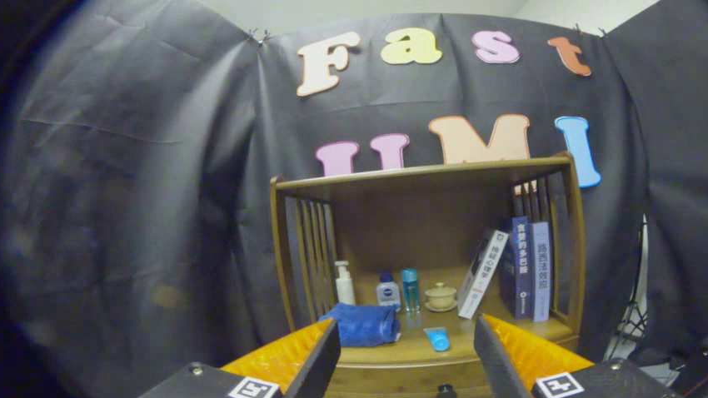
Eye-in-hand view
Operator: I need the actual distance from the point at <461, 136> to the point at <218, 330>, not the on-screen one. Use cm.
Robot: ~102.6 centimetres
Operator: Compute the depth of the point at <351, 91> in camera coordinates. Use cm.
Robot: 94.0 centimetres or so.
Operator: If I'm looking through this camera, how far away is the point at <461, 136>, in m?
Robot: That's 0.832 metres.
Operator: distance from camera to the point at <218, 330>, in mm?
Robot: Roughly 624 millimetres.
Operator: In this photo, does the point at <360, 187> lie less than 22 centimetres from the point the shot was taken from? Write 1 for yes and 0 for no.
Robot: 0
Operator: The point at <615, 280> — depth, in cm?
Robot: Approximately 62.5 centimetres.
